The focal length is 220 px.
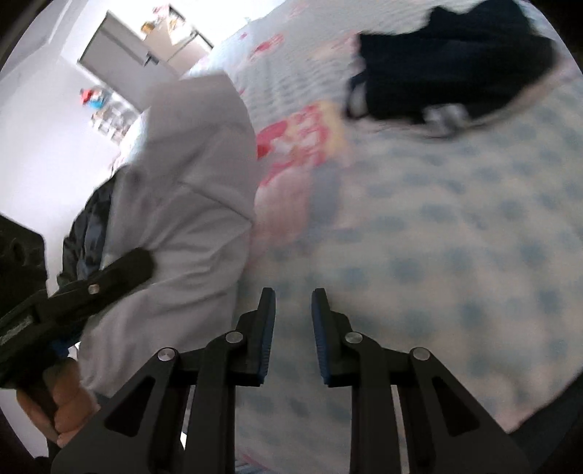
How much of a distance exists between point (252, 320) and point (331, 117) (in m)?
0.207

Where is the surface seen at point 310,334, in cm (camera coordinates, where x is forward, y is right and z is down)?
(13.4, 1.2, 6.0)

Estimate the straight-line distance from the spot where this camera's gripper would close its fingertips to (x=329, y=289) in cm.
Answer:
2.5

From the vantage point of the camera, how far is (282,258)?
0.171 meters

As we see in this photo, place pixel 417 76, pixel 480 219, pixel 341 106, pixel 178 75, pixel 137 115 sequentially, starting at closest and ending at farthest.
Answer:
pixel 480 219, pixel 417 76, pixel 341 106, pixel 178 75, pixel 137 115

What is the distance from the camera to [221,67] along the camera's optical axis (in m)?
0.626

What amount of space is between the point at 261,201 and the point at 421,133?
0.515 ft

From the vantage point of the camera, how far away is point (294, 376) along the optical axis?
128 mm

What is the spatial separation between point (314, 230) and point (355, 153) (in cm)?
7.3

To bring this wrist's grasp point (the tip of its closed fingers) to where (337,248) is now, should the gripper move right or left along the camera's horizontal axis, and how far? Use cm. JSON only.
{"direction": "right", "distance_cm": 2.9}

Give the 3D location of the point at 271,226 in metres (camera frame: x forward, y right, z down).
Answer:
(0.189, -0.017, -0.011)

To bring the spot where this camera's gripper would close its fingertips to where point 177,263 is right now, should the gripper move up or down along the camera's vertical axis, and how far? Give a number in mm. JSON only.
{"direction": "up", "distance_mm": 23}

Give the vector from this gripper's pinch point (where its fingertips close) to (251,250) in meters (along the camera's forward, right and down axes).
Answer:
(0.061, -0.035, -0.028)

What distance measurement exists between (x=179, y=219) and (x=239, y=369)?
0.092 meters

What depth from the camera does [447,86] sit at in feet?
0.365

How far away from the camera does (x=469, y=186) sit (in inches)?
4.29

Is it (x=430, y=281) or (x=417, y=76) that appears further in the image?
(x=417, y=76)

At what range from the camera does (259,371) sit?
6.6cm

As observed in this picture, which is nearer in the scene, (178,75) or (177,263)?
(177,263)

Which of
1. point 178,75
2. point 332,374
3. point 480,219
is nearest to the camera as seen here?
point 332,374

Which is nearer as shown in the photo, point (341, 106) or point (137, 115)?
point (341, 106)

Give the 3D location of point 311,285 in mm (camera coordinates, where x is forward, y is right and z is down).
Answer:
(147, 13, 30)

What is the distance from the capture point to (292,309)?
149 millimetres

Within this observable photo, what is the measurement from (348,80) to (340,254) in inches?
8.74

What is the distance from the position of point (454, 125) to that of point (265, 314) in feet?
0.605

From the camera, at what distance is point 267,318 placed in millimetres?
94

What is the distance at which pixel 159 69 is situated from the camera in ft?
5.770
